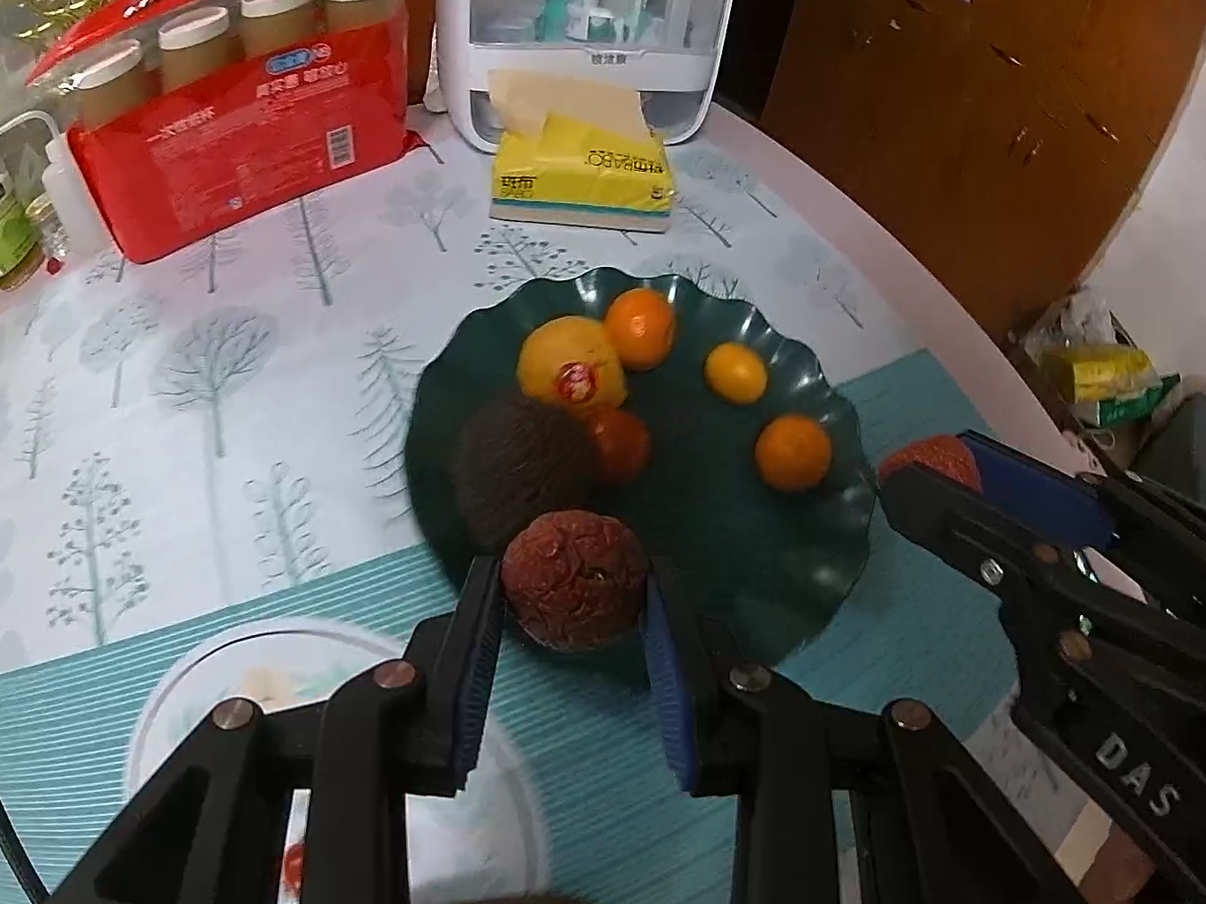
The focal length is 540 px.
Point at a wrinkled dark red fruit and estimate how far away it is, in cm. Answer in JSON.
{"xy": [575, 590], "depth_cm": 10.2}
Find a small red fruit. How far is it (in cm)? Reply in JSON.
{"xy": [618, 445], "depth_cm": 24.3}
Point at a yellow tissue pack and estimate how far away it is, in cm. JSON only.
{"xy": [584, 175], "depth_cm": 35.1}
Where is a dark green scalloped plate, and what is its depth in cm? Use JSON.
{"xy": [742, 545], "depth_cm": 24.9}
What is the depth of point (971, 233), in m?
1.23
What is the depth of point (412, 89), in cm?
49.6
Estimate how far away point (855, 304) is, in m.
0.37
